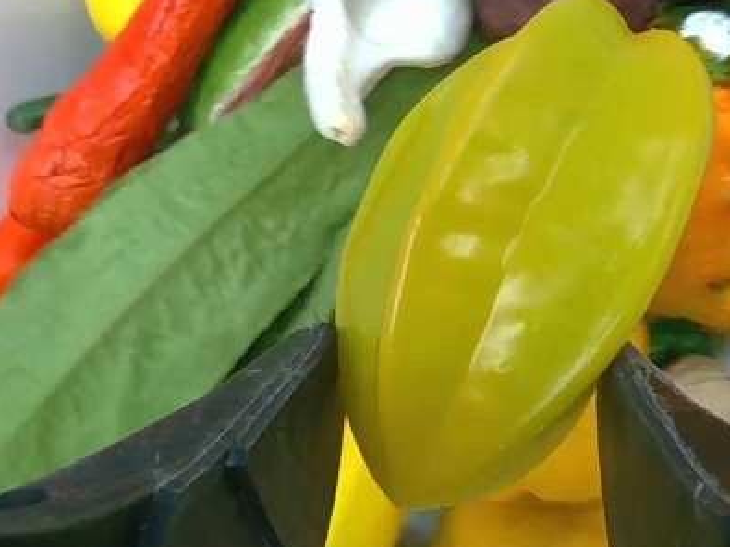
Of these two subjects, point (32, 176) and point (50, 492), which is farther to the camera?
point (32, 176)

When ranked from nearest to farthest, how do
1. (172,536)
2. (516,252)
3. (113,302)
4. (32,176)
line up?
(172,536), (516,252), (113,302), (32,176)

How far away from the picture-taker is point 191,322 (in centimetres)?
25.1

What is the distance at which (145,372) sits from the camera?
0.822 feet

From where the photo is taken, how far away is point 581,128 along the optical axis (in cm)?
12.2

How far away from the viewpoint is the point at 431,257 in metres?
0.121

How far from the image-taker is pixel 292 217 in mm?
257

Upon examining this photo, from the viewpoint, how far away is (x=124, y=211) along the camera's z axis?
0.257 meters

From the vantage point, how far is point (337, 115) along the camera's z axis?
8.73 inches

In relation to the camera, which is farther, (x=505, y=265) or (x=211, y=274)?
(x=211, y=274)

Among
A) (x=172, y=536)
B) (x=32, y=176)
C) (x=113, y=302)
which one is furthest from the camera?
(x=32, y=176)

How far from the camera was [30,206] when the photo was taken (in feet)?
0.898

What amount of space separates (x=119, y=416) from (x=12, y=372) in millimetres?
32

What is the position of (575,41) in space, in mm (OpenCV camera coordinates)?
(34, -38, 127)

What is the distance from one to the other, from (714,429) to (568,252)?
36 mm

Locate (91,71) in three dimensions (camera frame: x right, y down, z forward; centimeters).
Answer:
(-8.6, -6.5, 27.2)

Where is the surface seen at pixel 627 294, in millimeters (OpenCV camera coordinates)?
(40, 3, 118)

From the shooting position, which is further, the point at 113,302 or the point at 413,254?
the point at 113,302

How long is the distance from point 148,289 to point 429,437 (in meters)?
0.143

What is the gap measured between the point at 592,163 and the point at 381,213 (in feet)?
0.119

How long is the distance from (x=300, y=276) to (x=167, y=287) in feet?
0.129

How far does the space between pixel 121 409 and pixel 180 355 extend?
2.3 cm

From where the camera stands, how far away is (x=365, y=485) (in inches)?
9.60
